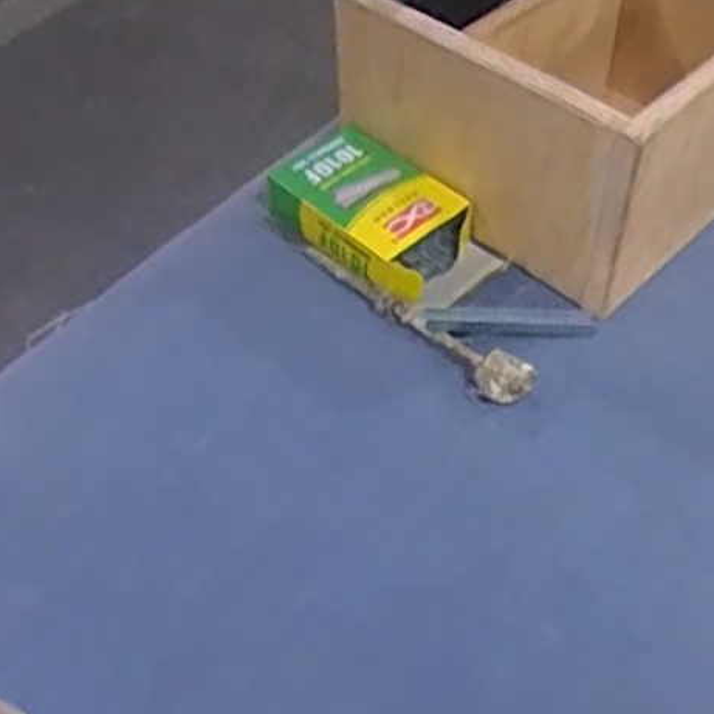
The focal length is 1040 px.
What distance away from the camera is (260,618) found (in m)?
0.483

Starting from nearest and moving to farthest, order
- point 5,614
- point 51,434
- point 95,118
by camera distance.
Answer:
point 5,614
point 51,434
point 95,118

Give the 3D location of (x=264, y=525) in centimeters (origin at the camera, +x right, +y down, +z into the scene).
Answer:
(-4.6, 8.3, 51.5)

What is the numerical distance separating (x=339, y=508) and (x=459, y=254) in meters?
0.180

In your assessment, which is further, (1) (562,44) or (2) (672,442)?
(1) (562,44)

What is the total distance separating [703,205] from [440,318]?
0.174 metres

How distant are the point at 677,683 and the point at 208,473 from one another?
239 millimetres

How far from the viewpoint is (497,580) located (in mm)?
488

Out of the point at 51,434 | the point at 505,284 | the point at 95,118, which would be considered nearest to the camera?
the point at 51,434

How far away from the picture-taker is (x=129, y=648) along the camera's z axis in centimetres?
48.1

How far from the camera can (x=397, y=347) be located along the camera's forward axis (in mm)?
578

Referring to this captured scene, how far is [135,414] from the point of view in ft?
1.786

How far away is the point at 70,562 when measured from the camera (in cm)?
49.9

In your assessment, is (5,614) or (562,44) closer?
(5,614)

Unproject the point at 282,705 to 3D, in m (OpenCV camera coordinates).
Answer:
(-0.032, 0.151, 0.459)

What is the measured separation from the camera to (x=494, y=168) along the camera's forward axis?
58.4 cm

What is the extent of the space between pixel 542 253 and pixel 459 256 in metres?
0.050

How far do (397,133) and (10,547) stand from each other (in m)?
0.318

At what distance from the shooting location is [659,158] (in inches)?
20.66

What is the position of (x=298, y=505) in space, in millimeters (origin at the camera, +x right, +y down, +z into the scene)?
(-29, 74, 522)

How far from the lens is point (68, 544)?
503 mm

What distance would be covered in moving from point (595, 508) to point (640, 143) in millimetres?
181

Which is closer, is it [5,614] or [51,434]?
[5,614]
